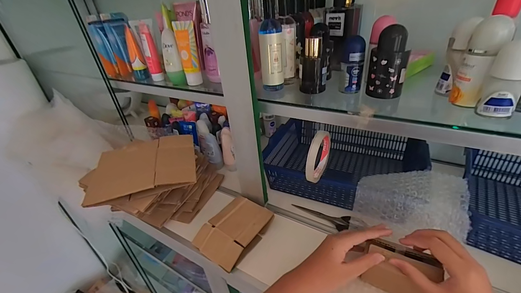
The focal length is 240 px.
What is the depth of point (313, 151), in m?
0.404
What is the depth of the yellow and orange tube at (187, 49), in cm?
51.6
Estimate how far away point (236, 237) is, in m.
0.462
